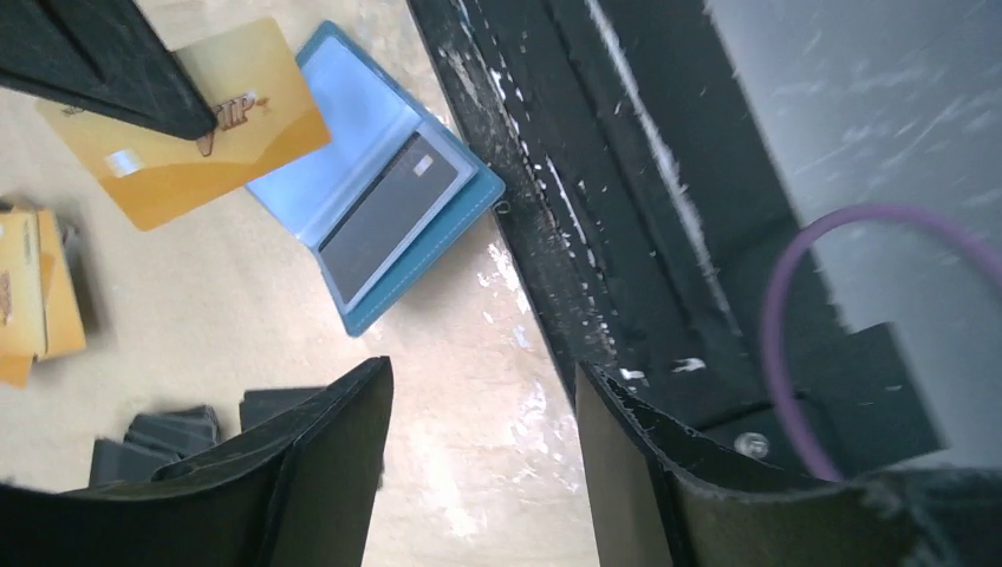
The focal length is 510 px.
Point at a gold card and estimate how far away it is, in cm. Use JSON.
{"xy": [23, 307], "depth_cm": 30.0}
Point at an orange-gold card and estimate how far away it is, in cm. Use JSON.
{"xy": [161, 174], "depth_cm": 19.4}
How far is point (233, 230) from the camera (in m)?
0.299
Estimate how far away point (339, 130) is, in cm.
27.6
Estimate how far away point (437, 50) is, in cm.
27.5
